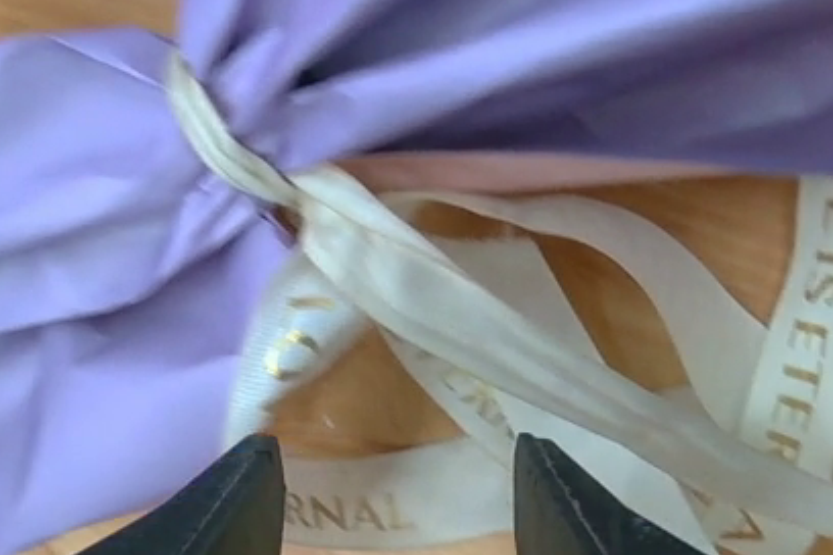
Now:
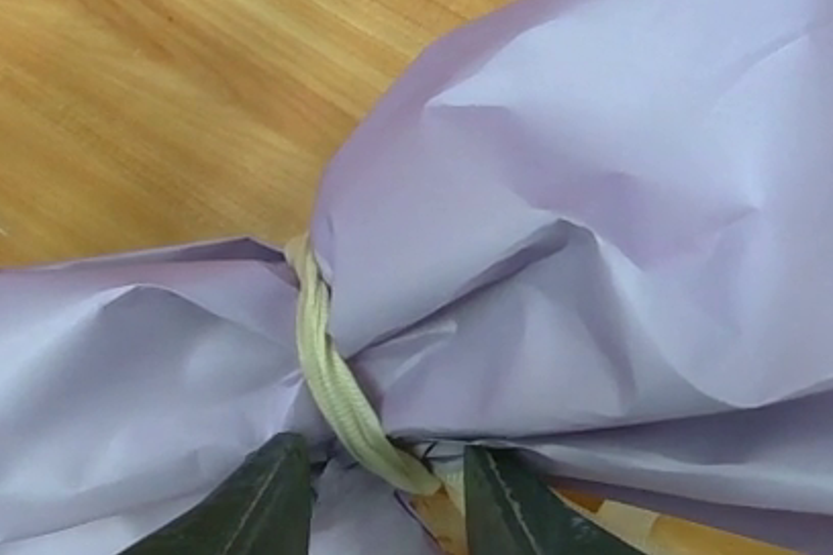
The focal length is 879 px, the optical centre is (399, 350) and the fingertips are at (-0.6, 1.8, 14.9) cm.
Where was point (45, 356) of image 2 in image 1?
out of view
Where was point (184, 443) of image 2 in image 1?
[85, 175]
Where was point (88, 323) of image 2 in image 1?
out of view
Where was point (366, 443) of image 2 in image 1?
[224, 156]
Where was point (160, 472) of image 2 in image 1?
[67, 203]
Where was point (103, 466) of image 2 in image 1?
[20, 199]
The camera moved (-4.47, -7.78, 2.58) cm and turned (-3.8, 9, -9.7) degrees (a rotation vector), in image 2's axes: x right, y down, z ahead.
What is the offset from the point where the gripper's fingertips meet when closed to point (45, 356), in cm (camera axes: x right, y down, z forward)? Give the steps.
Same point in image 1: out of view, so can't triangulate
Estimated depth ≈ 13.0 cm
Right of the camera = (x − centre x) × depth / focal length = (45 − 399) × 13.0 / 879 = -5.2 cm
Down from the camera = (y − centre y) × depth / focal length = (356 − 350) × 13.0 / 879 = 0.1 cm
Offset = (right, down, depth) − fingertips = (-5.2, 0.1, 13.0) − (-0.6, 1.8, 14.9) = (-4.6, -1.7, -1.9) cm
Between the fingers? no
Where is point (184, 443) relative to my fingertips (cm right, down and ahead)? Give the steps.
Same point in image 1: (85, 175)
Lens distortion: small
With the camera's turn undone = (85, 175) rotated by (3.8, -9, 9.7) degrees = (-45, 31)
Parallax in y = 31 − 443 = -412 px
Pixels from centre = 31 − 350 = -319 px
Depth = (focal length × move down − pixels from centre × move ahead) / parallax = (879 × (-7.78) − (-319) × 2.58) / (-412) = (-6838.62 − (-823.02)) / (-412) = -6015.6 / (-412) = 14.6 cm
Right of the camera = (x − centre x) × depth / focal length = (184 − 399) × 14.6 / 879 = -3.6 cm
Down from the camera = (y − centre y) × depth / focal length = (443 − 350) × 14.6 / 879 = 1.5 cm
Offset = (right, down, depth) − fingertips = (-3.6, 1.5, 14.6) − (-0.6, 1.8, 14.9) = (-3.0, -0.3, -0.3) cm
Between the fingers? maybe
